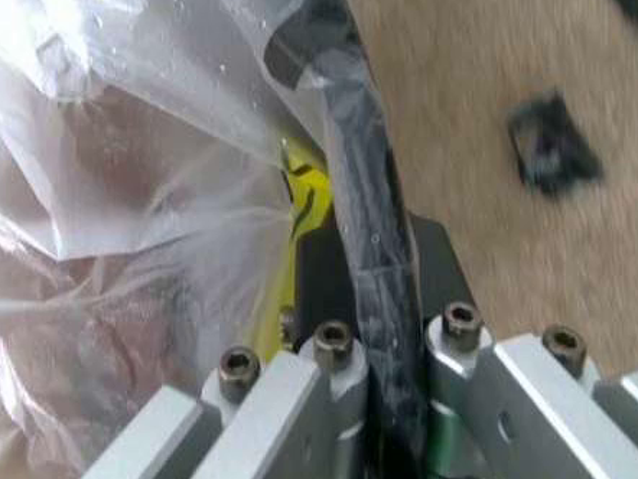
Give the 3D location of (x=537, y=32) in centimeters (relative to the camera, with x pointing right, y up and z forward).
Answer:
(17.4, 12.4, 36.9)

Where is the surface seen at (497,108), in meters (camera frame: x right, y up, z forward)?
(0.143, 0.079, 0.374)

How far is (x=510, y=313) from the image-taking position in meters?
0.35

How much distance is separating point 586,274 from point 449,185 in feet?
0.36

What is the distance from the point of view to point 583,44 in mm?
355

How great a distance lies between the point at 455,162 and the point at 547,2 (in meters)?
0.12

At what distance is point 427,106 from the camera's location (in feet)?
1.30

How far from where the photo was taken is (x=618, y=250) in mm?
328

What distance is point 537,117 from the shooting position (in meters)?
0.35

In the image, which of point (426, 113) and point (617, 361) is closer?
point (617, 361)

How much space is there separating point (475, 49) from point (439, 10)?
0.04m

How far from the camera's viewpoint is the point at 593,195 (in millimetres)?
339

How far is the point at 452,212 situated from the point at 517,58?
0.11m

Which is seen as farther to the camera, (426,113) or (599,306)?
(426,113)

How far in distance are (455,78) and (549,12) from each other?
3.14 inches

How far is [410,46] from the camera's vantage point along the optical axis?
41.1 centimetres

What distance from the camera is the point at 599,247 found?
33.3 centimetres

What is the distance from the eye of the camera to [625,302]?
32.2 cm

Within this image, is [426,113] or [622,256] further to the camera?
[426,113]

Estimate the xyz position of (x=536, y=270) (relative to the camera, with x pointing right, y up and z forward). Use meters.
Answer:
(0.159, -0.017, 0.346)

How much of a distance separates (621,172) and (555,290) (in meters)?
0.08
